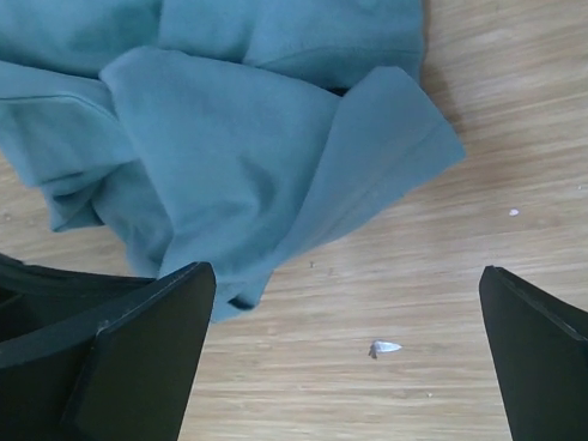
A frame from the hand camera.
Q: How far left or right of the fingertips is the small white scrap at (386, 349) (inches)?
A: It's 0.8 inches to the right.
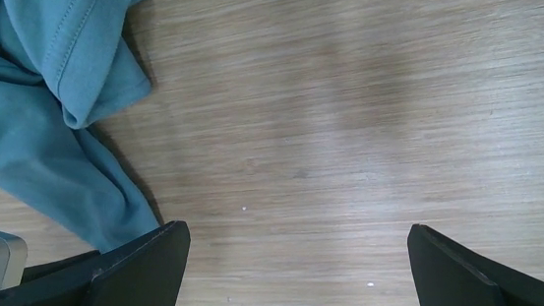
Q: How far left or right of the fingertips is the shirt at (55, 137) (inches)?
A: It's 5.9 inches to the left.
